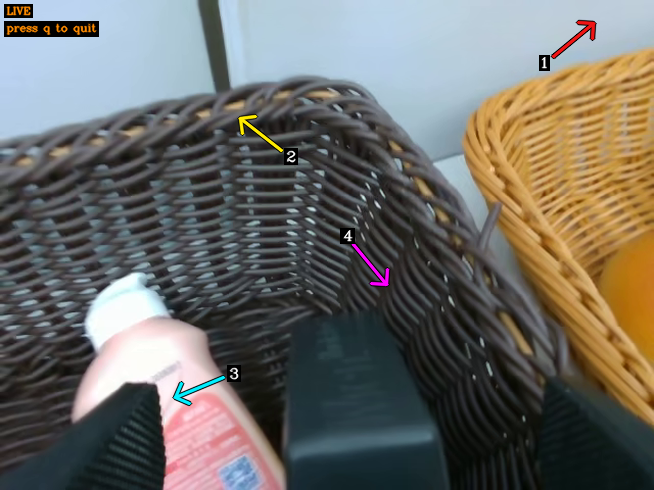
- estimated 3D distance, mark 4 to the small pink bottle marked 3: 3.3 in
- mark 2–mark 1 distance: 7.7 in
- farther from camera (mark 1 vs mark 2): Mark 1
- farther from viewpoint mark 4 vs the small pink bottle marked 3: Mark 4
